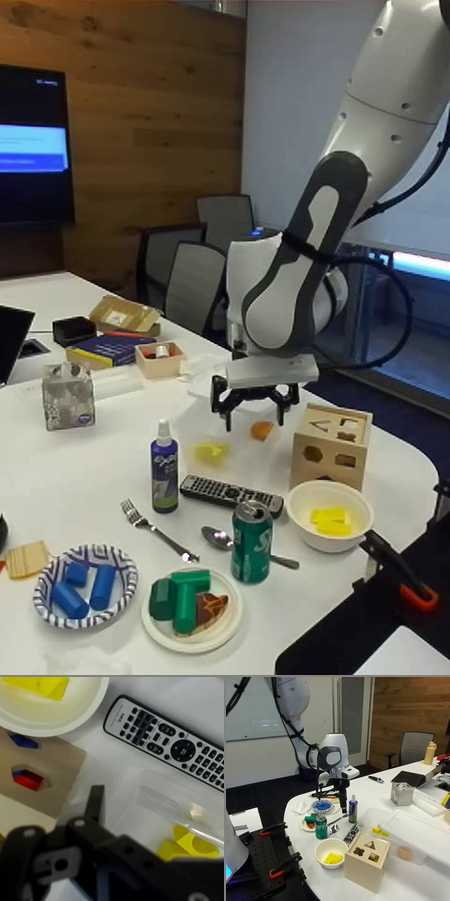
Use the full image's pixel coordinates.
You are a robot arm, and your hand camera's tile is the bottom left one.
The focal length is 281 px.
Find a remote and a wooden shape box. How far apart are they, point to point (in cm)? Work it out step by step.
Remote: pixel (144, 725), depth ≈ 32.5 cm
Wooden shape box: pixel (32, 751), depth ≈ 30.8 cm
Difference across the image ≈ 12.7 cm
Depth difference = 32.5 − 30.8 = 1.7 cm
Total distance = √(difference across the image² + depth difference²) = √(12.7² + 1.7²) = 12.8 cm
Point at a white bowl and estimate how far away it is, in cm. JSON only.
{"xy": [86, 707], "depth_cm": 28.5}
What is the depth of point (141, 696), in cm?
33.0
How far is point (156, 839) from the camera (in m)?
0.427
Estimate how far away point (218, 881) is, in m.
0.086
